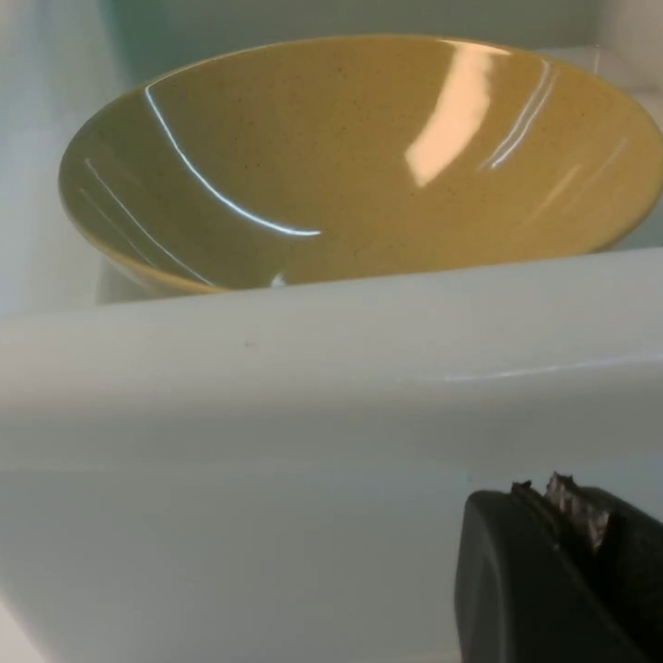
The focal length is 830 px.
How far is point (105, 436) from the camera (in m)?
0.13
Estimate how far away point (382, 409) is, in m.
0.12
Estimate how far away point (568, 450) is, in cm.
12.6
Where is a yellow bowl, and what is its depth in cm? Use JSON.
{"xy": [340, 157], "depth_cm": 39.9}
